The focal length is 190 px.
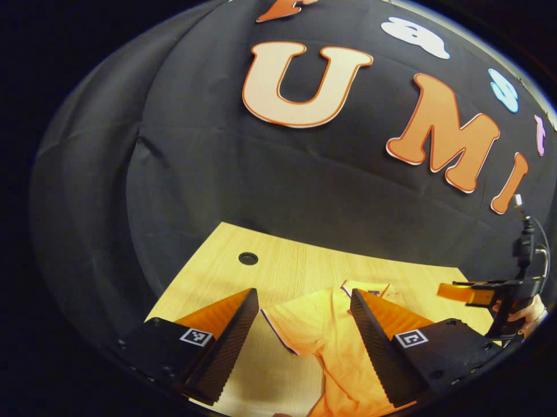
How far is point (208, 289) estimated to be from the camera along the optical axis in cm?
34.8

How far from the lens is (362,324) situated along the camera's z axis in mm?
97

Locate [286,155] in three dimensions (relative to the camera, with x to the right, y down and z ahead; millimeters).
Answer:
(19, -160, 475)

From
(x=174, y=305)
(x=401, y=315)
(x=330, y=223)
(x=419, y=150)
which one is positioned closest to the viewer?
(x=401, y=315)

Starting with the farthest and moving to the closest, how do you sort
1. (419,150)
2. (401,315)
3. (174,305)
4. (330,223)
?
1. (330,223)
2. (419,150)
3. (174,305)
4. (401,315)

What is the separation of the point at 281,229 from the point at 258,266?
178 millimetres

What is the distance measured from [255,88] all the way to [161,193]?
43.8 cm

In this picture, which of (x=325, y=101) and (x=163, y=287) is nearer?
(x=325, y=101)

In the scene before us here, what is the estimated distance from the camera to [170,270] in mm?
605

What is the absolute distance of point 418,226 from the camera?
47.3 centimetres

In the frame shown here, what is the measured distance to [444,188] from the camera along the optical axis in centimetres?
37.7

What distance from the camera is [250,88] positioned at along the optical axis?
0.397 metres

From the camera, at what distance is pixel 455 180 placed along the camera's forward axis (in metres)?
0.347

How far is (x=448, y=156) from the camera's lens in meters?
0.325

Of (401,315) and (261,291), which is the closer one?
(401,315)

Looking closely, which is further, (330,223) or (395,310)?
(330,223)

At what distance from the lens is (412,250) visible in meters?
0.522

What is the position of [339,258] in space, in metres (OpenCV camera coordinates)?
(0.194, 0.182, 0.553)

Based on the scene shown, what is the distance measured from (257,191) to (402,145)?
432mm

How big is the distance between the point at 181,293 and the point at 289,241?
1.241ft

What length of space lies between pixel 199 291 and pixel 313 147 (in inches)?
18.52

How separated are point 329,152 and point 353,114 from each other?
0.128 m

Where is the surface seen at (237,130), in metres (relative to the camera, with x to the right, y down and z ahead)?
(-0.122, -0.247, 0.468)
